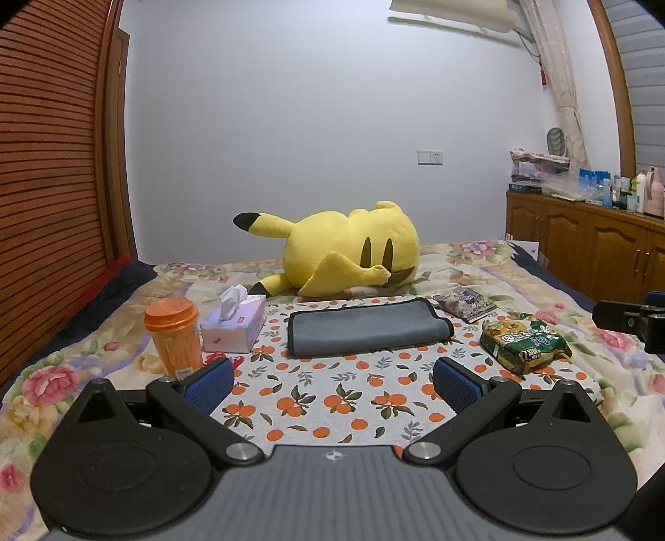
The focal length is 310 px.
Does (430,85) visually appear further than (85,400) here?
Yes

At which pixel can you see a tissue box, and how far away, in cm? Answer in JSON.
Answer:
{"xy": [235, 323], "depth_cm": 53.1}

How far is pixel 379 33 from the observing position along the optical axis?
4.914 ft

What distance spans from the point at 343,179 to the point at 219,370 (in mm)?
1832

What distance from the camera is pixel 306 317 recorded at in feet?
2.146

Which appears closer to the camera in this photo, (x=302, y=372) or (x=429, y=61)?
(x=302, y=372)

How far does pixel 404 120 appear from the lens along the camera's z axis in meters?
1.718

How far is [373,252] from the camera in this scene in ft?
2.726

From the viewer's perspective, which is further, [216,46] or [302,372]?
[216,46]

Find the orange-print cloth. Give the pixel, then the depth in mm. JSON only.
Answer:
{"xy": [333, 395], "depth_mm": 422}

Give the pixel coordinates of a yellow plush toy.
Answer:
(349, 249)

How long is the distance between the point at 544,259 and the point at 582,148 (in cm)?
79.2

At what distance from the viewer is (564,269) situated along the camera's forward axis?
1.388m

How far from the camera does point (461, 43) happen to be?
59.86 inches

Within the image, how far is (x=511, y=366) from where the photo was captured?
43.5 centimetres

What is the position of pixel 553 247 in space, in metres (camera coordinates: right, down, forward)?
(1.269, -0.236, 1.471)

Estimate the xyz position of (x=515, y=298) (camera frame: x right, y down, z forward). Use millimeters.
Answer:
(493, 30, 746)

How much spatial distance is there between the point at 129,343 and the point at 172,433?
64.8 centimetres

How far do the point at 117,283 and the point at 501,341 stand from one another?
1.010m

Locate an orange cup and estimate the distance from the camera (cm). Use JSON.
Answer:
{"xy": [175, 335], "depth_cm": 37.5}

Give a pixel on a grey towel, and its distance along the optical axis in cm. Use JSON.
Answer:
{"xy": [366, 331], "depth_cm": 57.0}

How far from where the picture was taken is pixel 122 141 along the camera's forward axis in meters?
1.505
